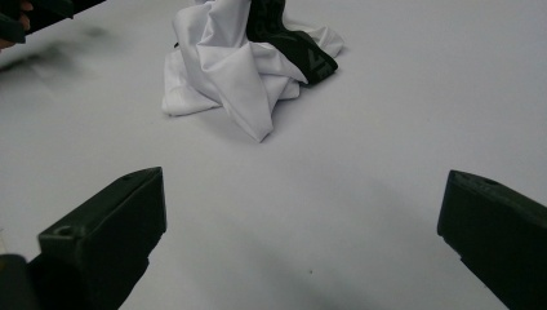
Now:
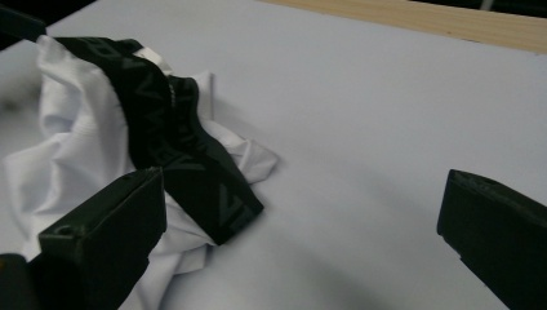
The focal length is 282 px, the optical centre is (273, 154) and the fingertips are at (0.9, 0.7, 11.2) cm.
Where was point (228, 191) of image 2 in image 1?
[314, 53]
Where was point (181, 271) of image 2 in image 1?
[283, 97]
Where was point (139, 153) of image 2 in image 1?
[250, 30]
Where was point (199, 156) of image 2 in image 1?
[291, 34]
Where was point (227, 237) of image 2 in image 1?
[314, 81]
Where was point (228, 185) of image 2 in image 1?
[313, 50]
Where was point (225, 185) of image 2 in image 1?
[311, 49]
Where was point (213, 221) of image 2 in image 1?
[306, 66]
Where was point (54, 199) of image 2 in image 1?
[209, 37]
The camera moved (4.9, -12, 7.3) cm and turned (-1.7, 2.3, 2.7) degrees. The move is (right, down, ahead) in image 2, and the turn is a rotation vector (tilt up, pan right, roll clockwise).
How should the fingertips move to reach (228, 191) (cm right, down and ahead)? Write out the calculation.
In image 1: (314, 53)
Lens distortion: small
With the camera's turn undone = (314, 53) rotated by (1.7, -2.3, -2.7) degrees = (298, 42)
Disparity in y = 42 - 191 = -149 px
Pixels from centre = 42 - 154 = -112 px
Depth = (focal length * move down - pixels from centre * move ahead) / disparity = (282 * (-12) - (-112) * 7.3) / (-149) = (-3384 - (-817.6)) / (-149) = -2566.4 / (-149) = 17.2 cm
Right of the camera = (x - centre x) * depth / focal length = (228 - 273) * 17.2 / 282 = -2.7 cm
Down from the camera = (y - centre y) * depth / focal length = (191 - 154) * 17.2 / 282 = 2.3 cm
Offset = (right, down, depth) - fingertips = (-2.7, 2.3, 17.2) - (0.9, 0.7, 11.2) = (-3.6, 1.6, 6.0) cm
Would the fingertips close on that exact spot? no
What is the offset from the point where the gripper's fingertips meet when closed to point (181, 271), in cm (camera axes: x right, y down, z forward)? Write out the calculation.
In image 1: (283, 97)
Lens distortion: small
With the camera's turn undone = (283, 97) rotated by (1.7, -2.3, -2.7) degrees = (269, 88)
Disparity in y = 88 - 271 = -183 px
Pixels from centre = 88 - 154 = -66 px
Depth = (focal length * move down - pixels from centre * move ahead) / disparity = (282 * (-12) - (-66) * 7.3) / (-183) = (-3384 - (-481.8)) / (-183) = -2902.2 / (-183) = 15.9 cm
Right of the camera = (x - centre x) * depth / focal length = (181 - 273) * 15.9 / 282 = -5.2 cm
Down from the camera = (y - centre y) * depth / focal length = (271 - 154) * 15.9 / 282 = 6.6 cm
Offset = (right, down, depth) - fingertips = (-5.2, 6.6, 15.9) - (0.9, 0.7, 11.2) = (-6.1, 5.9, 4.7) cm
Would the fingertips close on that exact spot? no
